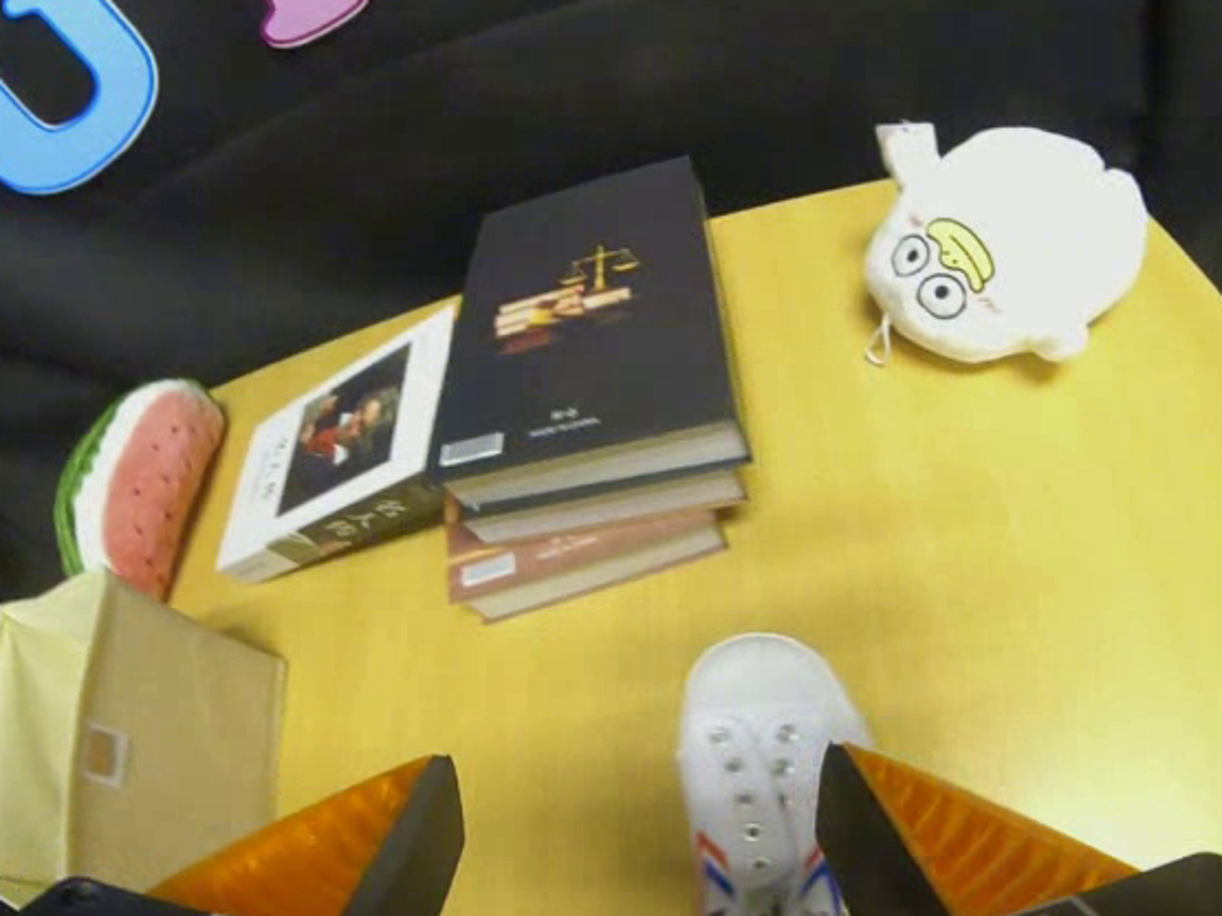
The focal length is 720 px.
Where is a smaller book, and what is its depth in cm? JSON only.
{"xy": [505, 580], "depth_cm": 40.8}
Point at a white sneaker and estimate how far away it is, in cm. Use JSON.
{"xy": [769, 707], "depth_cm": 29.8}
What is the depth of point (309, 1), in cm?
47.2
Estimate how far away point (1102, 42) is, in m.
0.53
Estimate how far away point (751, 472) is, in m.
0.44
